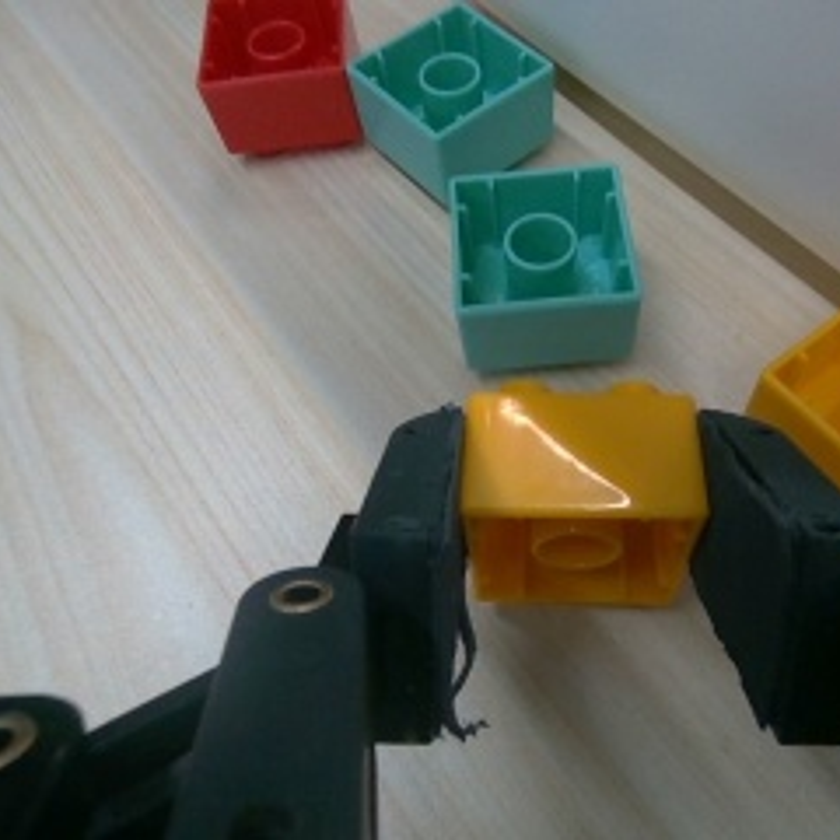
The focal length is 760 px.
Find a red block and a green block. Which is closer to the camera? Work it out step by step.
Red block: pixel (281, 64), depth ≈ 16.6 cm
Green block: pixel (547, 264), depth ≈ 13.3 cm
Compare the depths: 13.3 < 16.6
Answer: green block
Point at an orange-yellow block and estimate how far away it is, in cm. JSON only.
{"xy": [579, 491], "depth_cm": 9.0}
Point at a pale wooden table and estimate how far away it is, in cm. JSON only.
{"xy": [36, 435], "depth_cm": 14.6}
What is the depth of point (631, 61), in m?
0.15
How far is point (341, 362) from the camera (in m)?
0.15
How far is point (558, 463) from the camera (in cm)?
9.2
